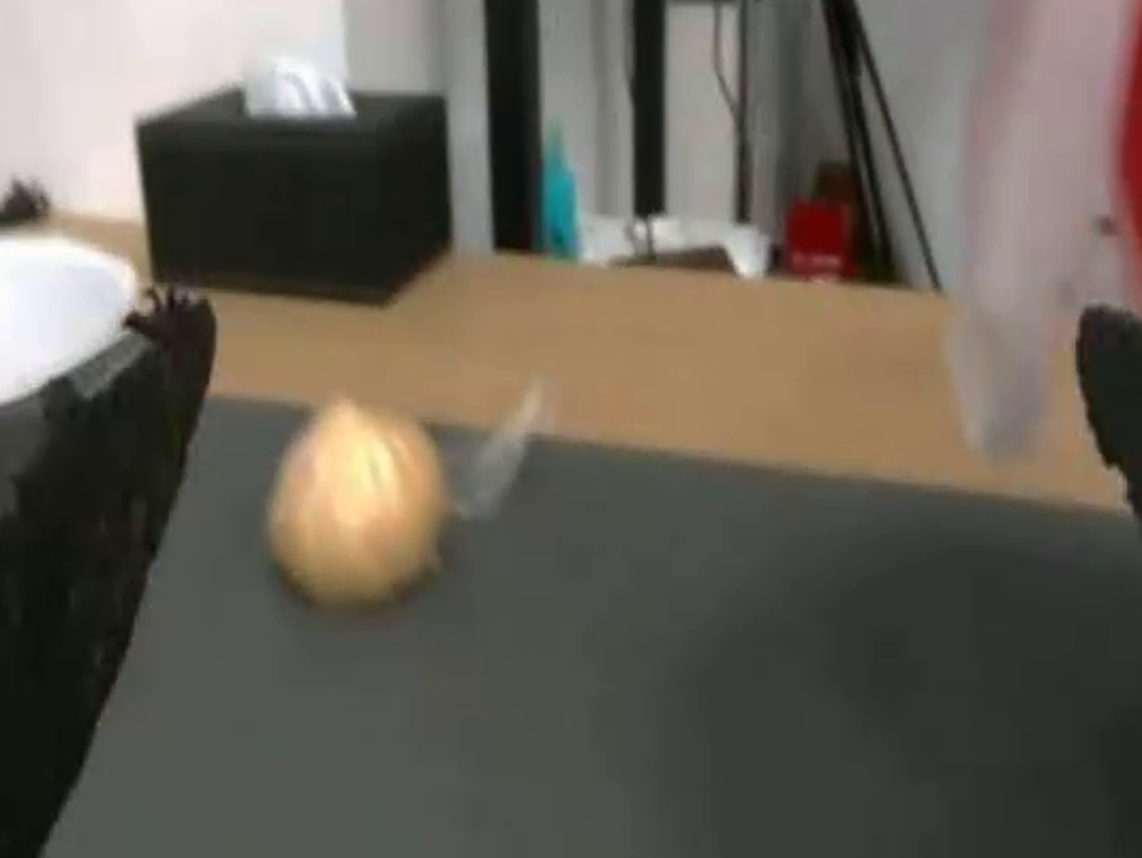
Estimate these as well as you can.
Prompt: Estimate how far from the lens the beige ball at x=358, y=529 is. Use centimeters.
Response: Its depth is about 43.7 cm.

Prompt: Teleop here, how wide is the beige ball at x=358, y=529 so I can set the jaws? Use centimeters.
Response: 7.3 cm wide.

